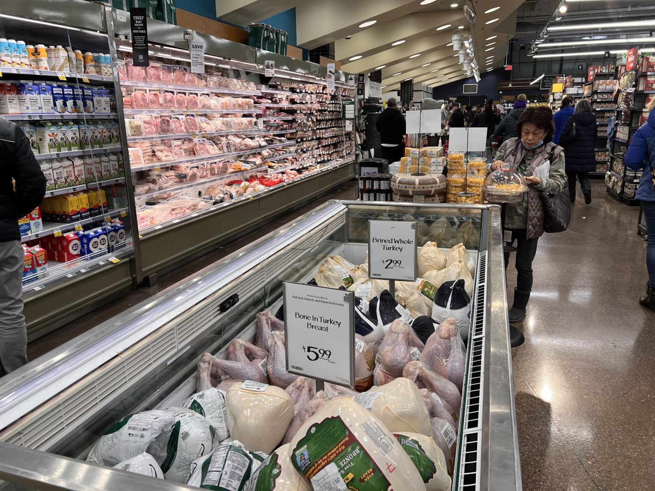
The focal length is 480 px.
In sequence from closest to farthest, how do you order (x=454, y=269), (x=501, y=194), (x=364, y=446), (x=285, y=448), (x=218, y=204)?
1. (x=364, y=446)
2. (x=285, y=448)
3. (x=454, y=269)
4. (x=501, y=194)
5. (x=218, y=204)

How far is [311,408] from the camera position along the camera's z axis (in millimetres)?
1326

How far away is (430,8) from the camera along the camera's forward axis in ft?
42.0

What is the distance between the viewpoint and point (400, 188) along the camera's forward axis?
3.84 metres

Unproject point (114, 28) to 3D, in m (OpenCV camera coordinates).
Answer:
(-1.87, -1.92, 4.20)

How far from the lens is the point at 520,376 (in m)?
3.16

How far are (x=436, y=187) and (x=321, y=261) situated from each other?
1.73 m

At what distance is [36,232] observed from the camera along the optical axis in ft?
12.3

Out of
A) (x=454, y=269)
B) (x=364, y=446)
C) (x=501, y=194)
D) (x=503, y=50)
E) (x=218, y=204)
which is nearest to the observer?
(x=364, y=446)

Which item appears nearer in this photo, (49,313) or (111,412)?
(111,412)

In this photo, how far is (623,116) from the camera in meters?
8.60

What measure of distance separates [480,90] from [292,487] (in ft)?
126

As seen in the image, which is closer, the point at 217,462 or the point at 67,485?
the point at 67,485

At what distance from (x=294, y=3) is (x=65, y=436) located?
765cm

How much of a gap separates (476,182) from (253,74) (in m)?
4.45

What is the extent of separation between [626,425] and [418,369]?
1.93 meters

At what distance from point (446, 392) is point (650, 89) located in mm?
8619

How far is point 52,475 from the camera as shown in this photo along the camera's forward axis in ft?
2.32

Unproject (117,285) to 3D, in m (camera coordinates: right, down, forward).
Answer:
(-1.93, 0.37, 4.37)

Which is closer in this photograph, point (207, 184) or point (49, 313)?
point (49, 313)

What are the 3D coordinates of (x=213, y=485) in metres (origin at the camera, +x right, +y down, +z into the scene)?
(-0.24, 0.50, 1.00)

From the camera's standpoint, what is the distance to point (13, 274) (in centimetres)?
289

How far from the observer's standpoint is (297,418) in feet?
4.38
